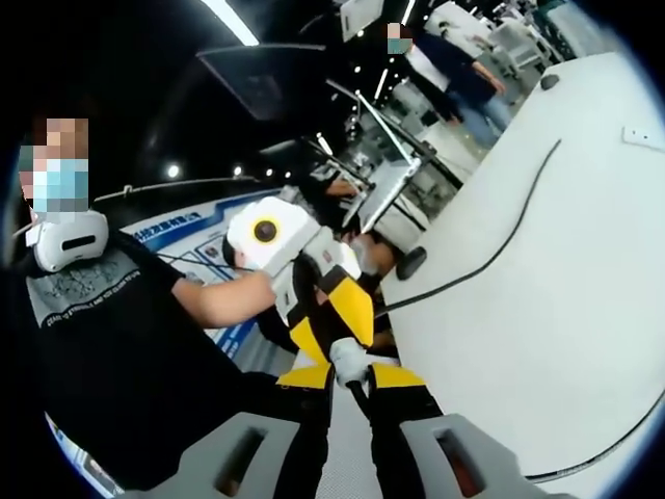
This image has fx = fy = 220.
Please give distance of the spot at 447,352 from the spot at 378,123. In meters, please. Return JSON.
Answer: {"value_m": 0.551}
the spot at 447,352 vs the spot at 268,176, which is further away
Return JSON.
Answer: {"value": "spot at 268,176"}
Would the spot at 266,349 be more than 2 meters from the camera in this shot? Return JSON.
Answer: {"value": false}
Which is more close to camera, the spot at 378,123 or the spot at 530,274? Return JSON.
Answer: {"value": "spot at 530,274"}
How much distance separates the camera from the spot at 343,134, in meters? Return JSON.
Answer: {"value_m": 4.348}
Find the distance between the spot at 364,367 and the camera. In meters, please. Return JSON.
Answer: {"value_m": 0.108}
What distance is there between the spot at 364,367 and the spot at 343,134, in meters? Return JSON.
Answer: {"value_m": 5.081}
